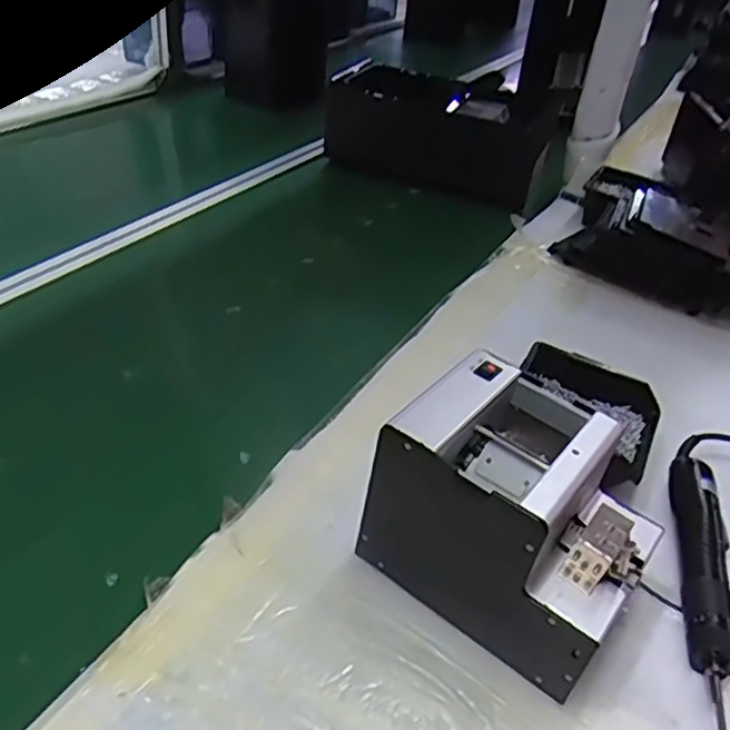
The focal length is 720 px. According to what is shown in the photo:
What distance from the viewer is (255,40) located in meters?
1.49

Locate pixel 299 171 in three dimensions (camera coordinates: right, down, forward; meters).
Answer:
(-0.112, -0.333, 1.242)

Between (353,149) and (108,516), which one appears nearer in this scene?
(108,516)

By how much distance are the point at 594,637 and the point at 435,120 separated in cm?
89.6

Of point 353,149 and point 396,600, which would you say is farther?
point 353,149

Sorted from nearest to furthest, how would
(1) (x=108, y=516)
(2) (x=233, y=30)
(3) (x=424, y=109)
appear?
(1) (x=108, y=516)
(3) (x=424, y=109)
(2) (x=233, y=30)

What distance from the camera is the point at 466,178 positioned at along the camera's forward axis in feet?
3.89

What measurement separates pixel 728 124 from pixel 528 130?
358 millimetres

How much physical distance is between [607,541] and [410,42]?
2.04 m

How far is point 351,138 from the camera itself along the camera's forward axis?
120.2cm

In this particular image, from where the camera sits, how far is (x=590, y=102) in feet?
3.69

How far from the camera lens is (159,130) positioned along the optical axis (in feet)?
5.26

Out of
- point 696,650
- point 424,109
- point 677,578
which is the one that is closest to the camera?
point 696,650

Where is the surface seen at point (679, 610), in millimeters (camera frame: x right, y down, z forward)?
(242, 189, 555)

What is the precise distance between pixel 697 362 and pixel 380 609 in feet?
1.82

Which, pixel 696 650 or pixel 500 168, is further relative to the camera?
pixel 500 168

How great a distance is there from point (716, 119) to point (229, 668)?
115.1cm

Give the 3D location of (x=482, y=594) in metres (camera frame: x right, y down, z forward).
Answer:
(0.079, 0.155, 0.487)

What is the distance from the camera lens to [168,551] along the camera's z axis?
0.73 metres

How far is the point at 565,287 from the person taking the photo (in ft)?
3.12

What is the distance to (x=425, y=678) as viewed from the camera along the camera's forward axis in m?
0.49

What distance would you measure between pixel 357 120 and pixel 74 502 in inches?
29.96

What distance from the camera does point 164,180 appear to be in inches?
65.12
